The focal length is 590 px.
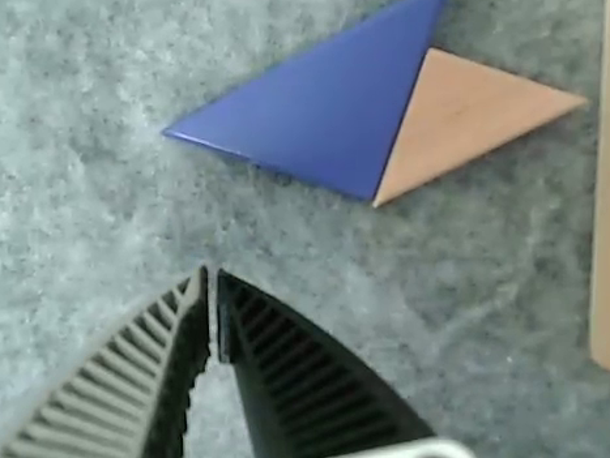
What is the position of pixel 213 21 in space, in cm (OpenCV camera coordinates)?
(-1.8, -4.1, 11.4)

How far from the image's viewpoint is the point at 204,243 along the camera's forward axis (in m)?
0.124

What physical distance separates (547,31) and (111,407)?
0.104 m

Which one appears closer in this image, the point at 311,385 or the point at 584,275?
the point at 311,385

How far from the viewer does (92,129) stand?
4.63 inches

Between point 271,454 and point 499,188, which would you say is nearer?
point 271,454

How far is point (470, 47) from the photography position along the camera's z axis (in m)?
0.118

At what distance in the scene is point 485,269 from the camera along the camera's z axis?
128 mm

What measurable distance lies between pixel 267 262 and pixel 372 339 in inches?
1.13

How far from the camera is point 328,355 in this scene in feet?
0.328

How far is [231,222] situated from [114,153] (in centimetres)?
2.8

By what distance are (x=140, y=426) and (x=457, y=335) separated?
0.074 metres

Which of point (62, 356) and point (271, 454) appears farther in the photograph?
point (62, 356)

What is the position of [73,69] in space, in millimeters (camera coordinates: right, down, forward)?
(-46, -32, 115)

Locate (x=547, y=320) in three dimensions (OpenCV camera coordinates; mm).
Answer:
(51, 19, 131)

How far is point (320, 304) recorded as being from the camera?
12.9 centimetres

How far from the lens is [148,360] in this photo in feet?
0.312

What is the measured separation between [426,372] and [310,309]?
29mm

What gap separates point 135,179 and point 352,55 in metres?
0.050

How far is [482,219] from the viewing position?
126 mm

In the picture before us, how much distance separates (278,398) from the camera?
9.1 cm
